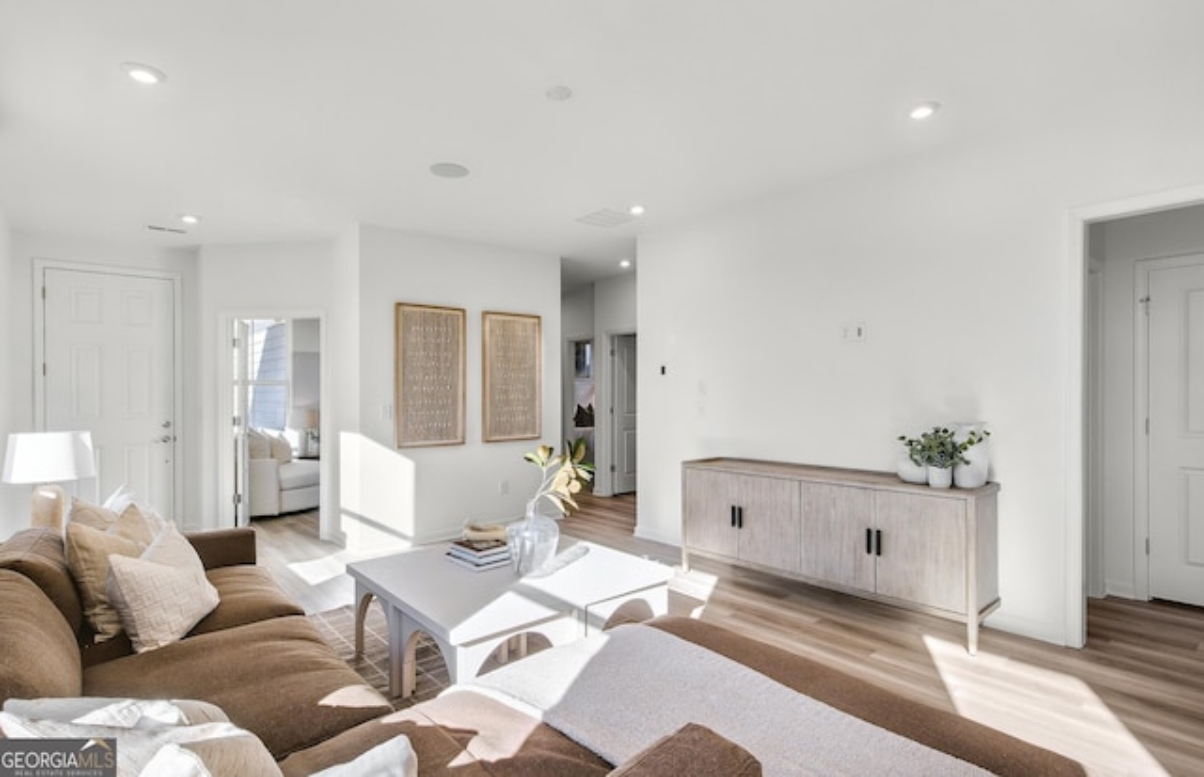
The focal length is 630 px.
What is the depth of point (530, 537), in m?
2.797
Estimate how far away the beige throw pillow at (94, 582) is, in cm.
207.4
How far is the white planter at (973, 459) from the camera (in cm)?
323.8
